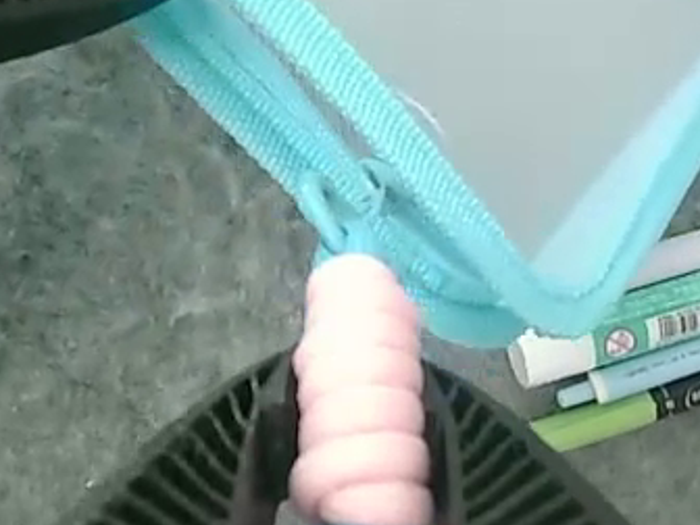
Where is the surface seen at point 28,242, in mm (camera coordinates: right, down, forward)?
(-91, -6, 275)

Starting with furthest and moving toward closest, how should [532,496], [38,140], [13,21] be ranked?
[38,140] > [13,21] > [532,496]

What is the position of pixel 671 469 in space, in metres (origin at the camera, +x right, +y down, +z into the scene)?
(0.101, 0.065, 0.290)

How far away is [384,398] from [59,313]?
175 mm

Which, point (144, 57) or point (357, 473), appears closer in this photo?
point (357, 473)

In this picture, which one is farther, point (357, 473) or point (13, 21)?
point (13, 21)

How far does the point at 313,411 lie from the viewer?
12.4 centimetres

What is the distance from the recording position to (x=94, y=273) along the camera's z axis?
27.6 centimetres

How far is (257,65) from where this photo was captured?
20.8 centimetres

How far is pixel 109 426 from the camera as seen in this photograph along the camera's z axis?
27.5cm

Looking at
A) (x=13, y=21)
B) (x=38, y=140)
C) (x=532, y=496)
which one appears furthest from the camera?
(x=38, y=140)

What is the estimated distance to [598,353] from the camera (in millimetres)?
273

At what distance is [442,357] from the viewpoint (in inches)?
11.21

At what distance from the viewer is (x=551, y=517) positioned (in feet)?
0.33

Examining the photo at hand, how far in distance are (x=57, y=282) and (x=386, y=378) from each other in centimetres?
17.4

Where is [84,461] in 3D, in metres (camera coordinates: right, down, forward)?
(-0.075, 0.056, 0.274)

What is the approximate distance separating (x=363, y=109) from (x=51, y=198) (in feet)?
0.42

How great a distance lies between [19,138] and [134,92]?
3.4 cm

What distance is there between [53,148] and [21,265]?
3.4cm

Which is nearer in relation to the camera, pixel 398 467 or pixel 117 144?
pixel 398 467

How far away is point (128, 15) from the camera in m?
0.19

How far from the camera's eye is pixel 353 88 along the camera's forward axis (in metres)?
0.18
